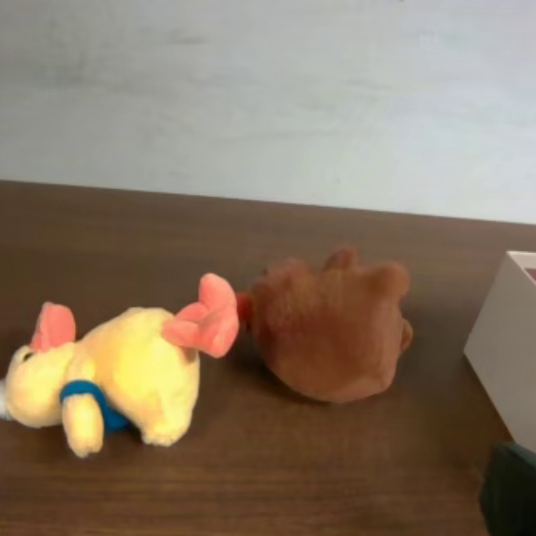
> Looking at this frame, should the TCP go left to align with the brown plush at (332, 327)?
no
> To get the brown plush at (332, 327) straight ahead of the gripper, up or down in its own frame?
Go down.
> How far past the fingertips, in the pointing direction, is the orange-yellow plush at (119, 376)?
Still 16 cm.
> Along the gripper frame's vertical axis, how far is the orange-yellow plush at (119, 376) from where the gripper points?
Move 9 cm down.
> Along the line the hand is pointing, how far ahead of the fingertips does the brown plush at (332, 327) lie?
About 21 cm.
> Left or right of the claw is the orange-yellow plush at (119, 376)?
Should be left.
